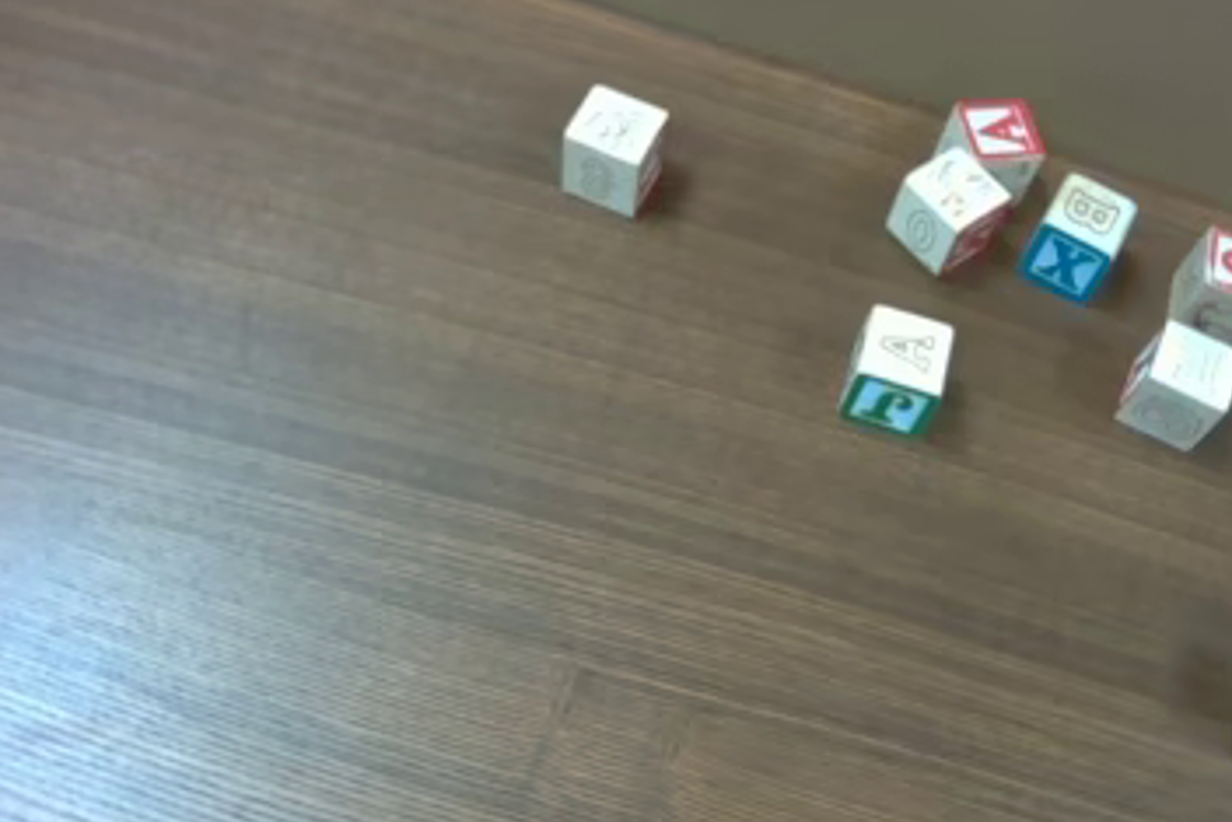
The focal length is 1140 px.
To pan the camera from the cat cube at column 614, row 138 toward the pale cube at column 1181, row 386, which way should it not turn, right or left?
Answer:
Left
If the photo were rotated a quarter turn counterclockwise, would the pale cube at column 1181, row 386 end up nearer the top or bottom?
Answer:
Top
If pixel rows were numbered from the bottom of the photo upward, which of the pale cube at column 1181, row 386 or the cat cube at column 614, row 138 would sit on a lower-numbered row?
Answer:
The pale cube
